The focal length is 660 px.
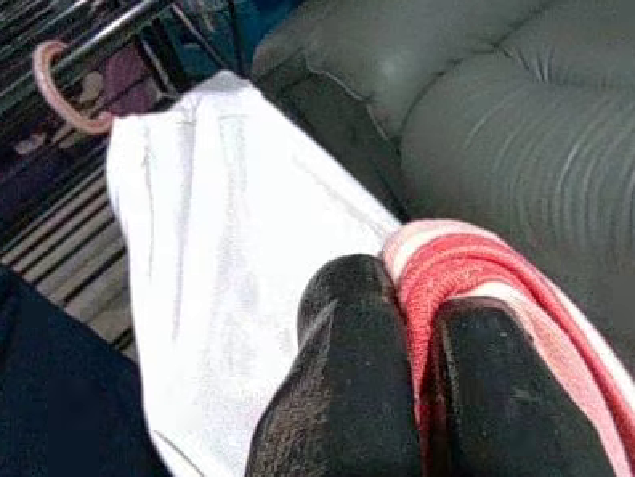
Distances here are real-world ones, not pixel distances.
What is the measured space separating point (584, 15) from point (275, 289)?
0.708 meters

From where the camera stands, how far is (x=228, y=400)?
461mm

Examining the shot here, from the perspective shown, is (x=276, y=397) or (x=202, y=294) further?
(x=202, y=294)

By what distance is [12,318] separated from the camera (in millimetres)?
533

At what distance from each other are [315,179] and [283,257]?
12.1cm

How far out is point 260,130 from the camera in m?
0.650

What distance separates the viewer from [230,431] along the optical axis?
449mm

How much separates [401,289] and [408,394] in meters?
0.021

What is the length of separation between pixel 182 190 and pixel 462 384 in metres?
0.472

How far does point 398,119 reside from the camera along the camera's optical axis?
0.961m

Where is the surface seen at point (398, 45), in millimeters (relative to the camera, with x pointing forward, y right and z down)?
(948, 119, -282)

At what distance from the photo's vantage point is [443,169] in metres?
0.908

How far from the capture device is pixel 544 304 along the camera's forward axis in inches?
3.78

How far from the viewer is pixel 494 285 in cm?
8.9

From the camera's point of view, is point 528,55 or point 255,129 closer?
point 255,129

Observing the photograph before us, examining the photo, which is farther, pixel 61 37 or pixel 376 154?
pixel 376 154

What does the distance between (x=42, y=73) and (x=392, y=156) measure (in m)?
0.642

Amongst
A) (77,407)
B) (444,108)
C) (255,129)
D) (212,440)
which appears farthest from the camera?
(444,108)

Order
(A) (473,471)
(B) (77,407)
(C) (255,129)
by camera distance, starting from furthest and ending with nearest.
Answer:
(C) (255,129) → (B) (77,407) → (A) (473,471)

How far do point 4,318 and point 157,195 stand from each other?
163mm

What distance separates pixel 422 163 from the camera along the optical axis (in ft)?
3.098

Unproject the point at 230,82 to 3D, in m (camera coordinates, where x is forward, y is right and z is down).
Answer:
(0.650, -0.086, -0.154)

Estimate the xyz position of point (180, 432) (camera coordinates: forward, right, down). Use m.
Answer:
(0.411, -0.086, 0.122)
